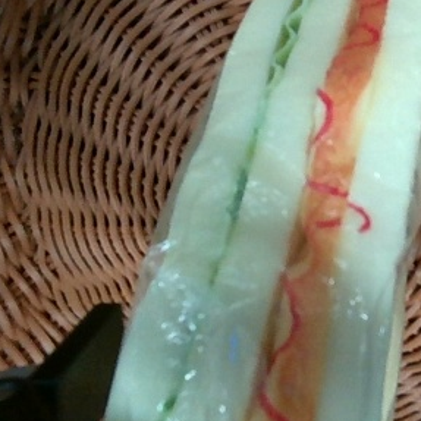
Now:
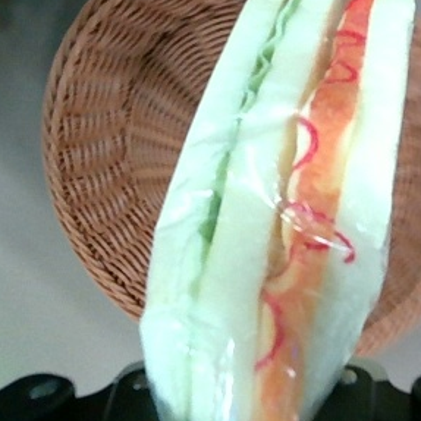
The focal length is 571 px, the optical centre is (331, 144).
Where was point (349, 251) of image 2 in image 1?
moved
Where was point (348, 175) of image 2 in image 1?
moved
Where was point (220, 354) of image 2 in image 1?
moved
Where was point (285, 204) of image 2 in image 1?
moved
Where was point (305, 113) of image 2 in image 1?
moved
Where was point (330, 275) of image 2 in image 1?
moved
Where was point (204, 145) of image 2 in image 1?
moved
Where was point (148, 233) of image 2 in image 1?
[47, 319]
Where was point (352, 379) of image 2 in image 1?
on the gripper
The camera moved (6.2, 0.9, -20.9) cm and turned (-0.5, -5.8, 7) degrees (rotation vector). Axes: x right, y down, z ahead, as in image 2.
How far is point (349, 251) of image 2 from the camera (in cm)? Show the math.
In image 1: it moved, so can't triangulate
Estimated depth: about 11.4 cm
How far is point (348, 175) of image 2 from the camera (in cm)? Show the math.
In image 1: it moved, so can't triangulate
Estimated depth: about 12.1 cm
